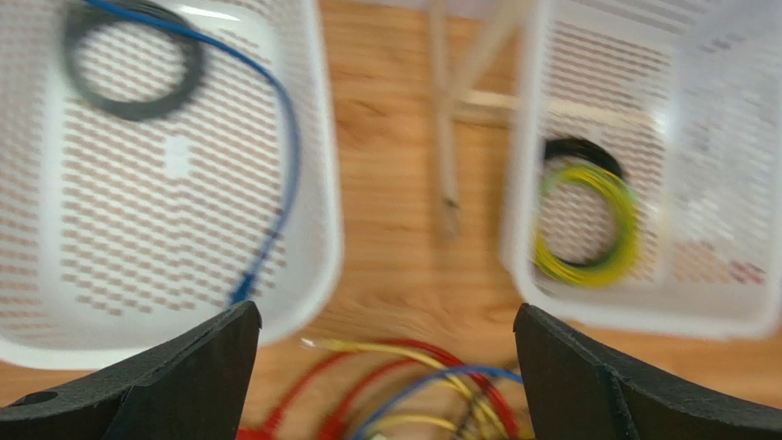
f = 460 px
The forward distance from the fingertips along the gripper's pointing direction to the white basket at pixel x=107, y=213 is seven inches.
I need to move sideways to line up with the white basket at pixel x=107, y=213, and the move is nine inches to the left.
